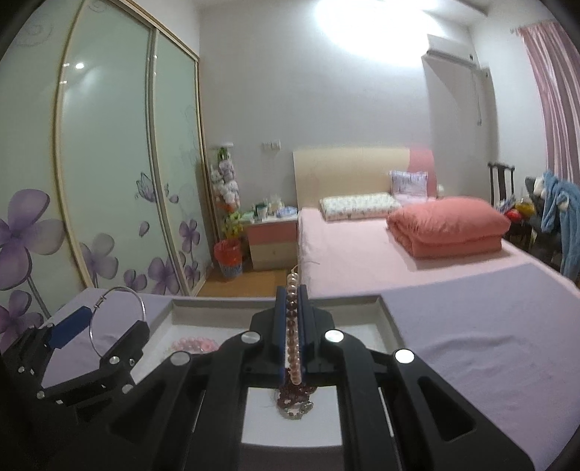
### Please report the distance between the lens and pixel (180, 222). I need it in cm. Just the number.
158.8

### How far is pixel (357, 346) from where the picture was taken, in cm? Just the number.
7.0

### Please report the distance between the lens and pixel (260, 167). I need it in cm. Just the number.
209.4

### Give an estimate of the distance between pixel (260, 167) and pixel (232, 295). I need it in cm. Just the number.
119.4

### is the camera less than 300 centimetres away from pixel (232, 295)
yes

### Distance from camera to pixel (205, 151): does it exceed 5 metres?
no

